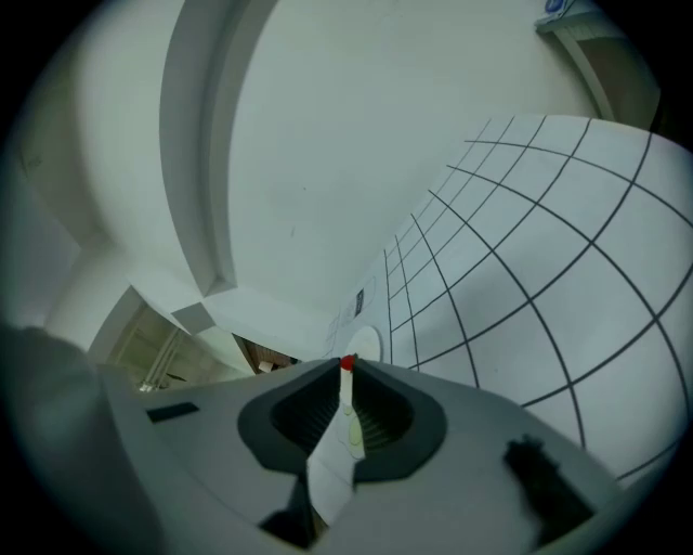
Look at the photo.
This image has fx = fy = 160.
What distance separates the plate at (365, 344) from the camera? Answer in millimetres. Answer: Maybe 285 mm.
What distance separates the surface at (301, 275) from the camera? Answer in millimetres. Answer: Maybe 695 mm.
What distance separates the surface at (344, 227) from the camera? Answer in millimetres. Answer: Maybe 506 mm.
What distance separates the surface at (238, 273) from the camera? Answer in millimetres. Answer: Maybe 752 mm.
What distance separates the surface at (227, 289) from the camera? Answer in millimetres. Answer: Maybe 823 mm.
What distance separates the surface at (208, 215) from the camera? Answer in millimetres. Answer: Maybe 516 mm.
